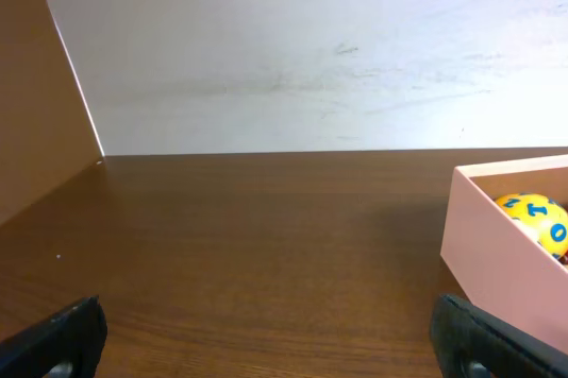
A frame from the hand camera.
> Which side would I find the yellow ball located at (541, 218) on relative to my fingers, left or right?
right
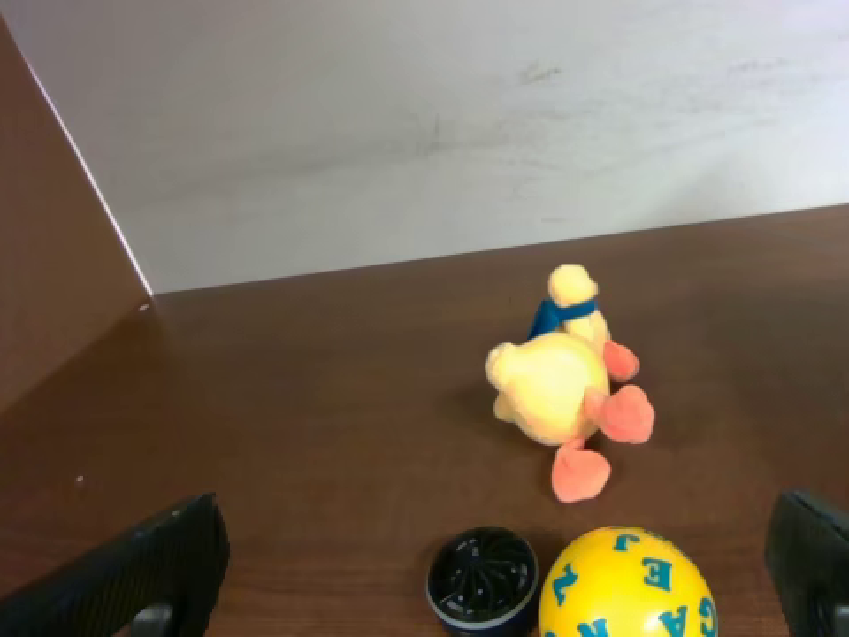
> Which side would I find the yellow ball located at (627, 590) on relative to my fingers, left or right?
right
